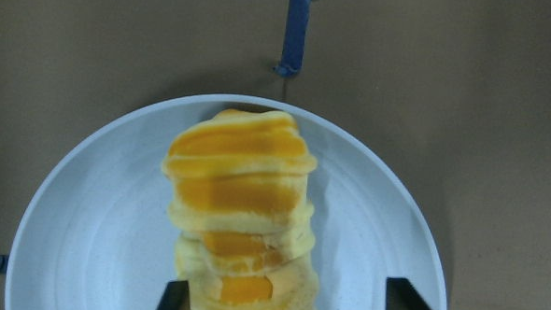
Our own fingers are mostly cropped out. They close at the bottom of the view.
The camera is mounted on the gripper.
**Question:** Sideways, where's the bread at (x=238, y=196) compared to the fingertips? A rough figure will do. Say it as you would aloud.
**Answer:** two centimetres to the left

**Question:** Vertical misalignment, gripper frame, to the bread at (x=238, y=196): how much and which way? A rough figure will do. Say it as you would aloud.
**Answer:** three centimetres up

